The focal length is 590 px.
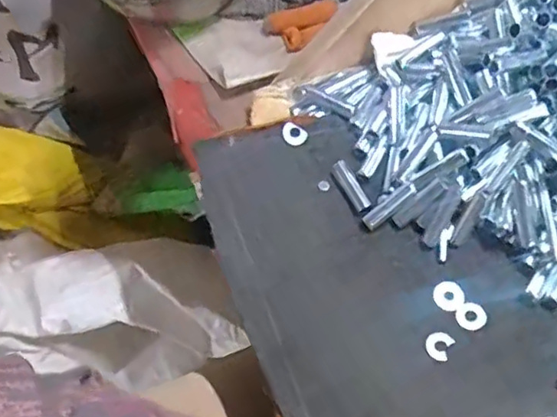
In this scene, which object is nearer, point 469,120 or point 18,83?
point 469,120

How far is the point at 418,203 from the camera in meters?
0.411

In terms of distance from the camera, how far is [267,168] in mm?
435

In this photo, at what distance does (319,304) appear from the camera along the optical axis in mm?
386

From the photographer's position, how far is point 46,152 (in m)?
0.937

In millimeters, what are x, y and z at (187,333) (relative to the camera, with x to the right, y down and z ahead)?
(-110, 152, 735)

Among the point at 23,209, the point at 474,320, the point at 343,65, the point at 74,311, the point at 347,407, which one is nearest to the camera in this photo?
the point at 347,407

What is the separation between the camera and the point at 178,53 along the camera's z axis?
0.520 metres

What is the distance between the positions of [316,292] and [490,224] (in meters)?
0.127

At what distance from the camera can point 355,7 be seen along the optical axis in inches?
17.16

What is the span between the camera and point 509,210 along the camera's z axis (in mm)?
391

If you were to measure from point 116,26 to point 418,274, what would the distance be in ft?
2.102

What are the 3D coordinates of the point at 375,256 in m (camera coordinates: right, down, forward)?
(0.068, 0.034, 0.410)

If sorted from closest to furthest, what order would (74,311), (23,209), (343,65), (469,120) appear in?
(469,120) < (343,65) < (74,311) < (23,209)

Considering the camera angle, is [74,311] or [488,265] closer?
[488,265]

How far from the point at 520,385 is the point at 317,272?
0.474ft

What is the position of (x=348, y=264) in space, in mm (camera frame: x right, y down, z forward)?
(48, 38, 406)

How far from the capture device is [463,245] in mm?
401

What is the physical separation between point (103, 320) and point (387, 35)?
19.49 inches

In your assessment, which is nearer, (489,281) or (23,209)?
(489,281)

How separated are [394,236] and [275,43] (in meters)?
0.212

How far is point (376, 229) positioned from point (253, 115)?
0.445ft

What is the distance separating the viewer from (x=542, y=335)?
36.8 centimetres
